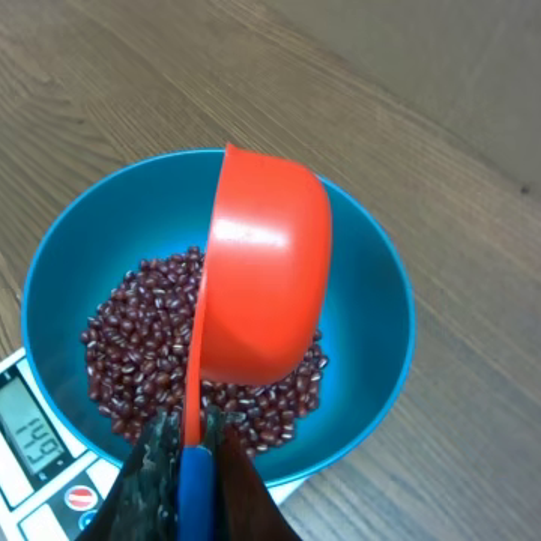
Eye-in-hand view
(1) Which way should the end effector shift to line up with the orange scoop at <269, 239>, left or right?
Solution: right
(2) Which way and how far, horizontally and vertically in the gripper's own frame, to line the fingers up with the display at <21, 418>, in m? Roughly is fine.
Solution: left 0.10m and down 0.11m
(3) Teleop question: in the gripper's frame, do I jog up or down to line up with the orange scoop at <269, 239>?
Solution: up
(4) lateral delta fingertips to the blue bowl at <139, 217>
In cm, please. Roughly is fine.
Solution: left 4cm
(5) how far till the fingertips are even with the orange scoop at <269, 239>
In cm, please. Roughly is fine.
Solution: 4cm
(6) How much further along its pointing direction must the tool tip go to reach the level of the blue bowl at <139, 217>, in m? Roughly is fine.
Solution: 0.18m
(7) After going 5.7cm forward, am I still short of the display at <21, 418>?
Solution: yes
